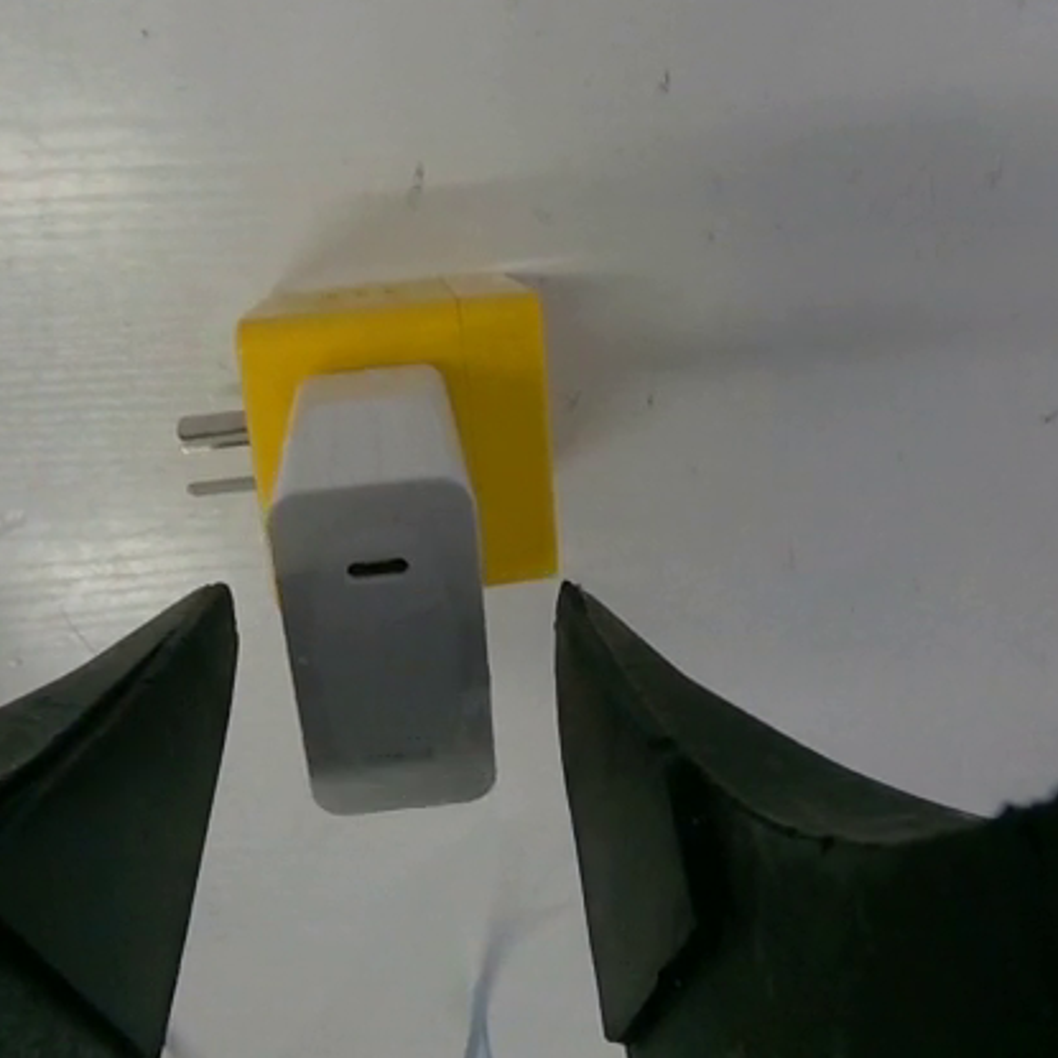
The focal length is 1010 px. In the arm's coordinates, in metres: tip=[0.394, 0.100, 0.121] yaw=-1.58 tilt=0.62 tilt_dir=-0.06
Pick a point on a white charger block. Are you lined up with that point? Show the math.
White charger block: pixel (373, 516)
Where the gripper would land if lowered straight down: (390, 611)
Error right in the picture: about -0.002 m
Error up in the picture: about 0.018 m
Picture right, in the arm's axes = (cos(yaw), sin(yaw)) = (cos(-1.58), sin(-1.58)) = (-0.009, -1.000)
Picture up, in the arm's axes = (-sin(yaw), cos(yaw)) = (1.000, -0.009)
Move = error right * picture right + error up * picture up = -0.002 * (-0.009, -1.000) + 0.018 * (1.000, -0.009) = (0.018, 0.002) m
New position = tip + move = (0.394, 0.100) + (0.018, 0.002) = (0.412, 0.102) m
Length of the move = sqrt(0.018^2 + 0.002^2) = 0.018 m
Lined up (within 0.02 m)? 0.018 < 0.02, so yes
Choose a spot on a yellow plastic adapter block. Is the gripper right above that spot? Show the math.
Yellow plastic adapter block: pixel (470, 327)
Where the gripper would land if lowered straight down: (390, 611)
Error right in the picture: about 0.015 m
Error up in the picture: about 0.037 m
Picture right, in the arm's axes = (cos(yaw), sin(yaw)) = (cos(-1.58), sin(-1.58)) = (-0.009, -1.000)
Picture up, in the arm's axes = (-sin(yaw), cos(yaw)) = (1.000, -0.009)
Move = error right * picture right + error up * picture up = 0.015 * (-0.009, -1.000) + 0.037 * (1.000, -0.009) = (0.037, -0.015) m
New position = tip + move = (0.394, 0.100) + (0.037, -0.015) = (0.431, 0.085) m
Length of the move = sqrt(0.037^2 + (-0.015)^2) = 0.040 m
Lined up (within 0.02 m)? 0.040 >= 0.02, so no
